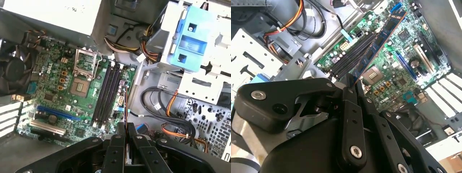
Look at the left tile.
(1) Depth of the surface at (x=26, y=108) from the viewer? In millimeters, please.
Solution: ~353mm
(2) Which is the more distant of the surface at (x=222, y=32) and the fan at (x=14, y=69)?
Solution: the fan at (x=14, y=69)
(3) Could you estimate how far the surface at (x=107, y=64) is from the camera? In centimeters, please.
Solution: ~33.4cm
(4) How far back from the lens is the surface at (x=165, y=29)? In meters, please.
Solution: ~0.199m
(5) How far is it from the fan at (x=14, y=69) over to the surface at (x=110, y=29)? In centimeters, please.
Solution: ~22.3cm
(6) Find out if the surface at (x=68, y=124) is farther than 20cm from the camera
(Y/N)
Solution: Y
